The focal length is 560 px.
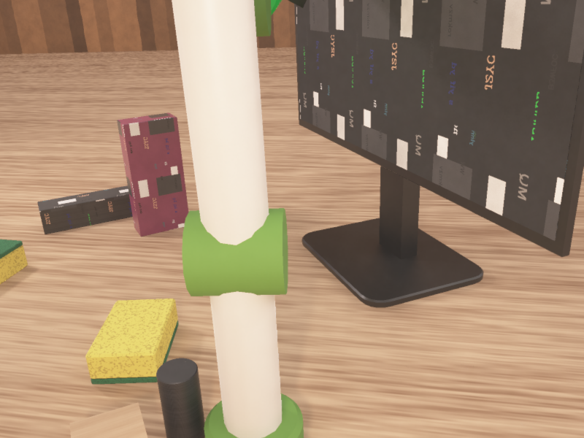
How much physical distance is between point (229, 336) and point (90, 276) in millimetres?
427

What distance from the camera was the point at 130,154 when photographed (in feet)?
2.661

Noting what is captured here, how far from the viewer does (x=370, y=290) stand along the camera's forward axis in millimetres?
660

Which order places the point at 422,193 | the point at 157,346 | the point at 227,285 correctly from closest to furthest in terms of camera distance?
the point at 227,285
the point at 157,346
the point at 422,193

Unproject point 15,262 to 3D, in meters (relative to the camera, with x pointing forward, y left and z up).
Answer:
(0.759, 0.375, -0.059)

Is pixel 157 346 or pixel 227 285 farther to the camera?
pixel 157 346

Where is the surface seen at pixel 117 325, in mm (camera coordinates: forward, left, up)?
(570, 177, -109)

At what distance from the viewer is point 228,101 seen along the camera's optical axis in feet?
1.033

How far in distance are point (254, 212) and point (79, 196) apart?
2.155 feet

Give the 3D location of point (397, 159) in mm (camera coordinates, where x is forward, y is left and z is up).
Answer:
(675, -127, 72)

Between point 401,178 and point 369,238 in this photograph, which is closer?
point 401,178

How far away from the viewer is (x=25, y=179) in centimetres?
115.7

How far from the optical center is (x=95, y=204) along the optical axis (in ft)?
2.963

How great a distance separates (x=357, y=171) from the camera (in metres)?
1.112

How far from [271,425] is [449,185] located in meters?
0.312

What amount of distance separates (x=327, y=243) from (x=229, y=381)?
40.5 cm

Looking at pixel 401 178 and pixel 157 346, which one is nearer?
pixel 157 346

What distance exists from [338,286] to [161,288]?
0.223 m

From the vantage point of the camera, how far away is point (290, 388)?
0.521 meters

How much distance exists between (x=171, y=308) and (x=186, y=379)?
0.173m

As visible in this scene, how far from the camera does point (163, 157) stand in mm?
836

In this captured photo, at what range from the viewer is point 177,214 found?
0.876 metres

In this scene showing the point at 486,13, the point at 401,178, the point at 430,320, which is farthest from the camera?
the point at 401,178
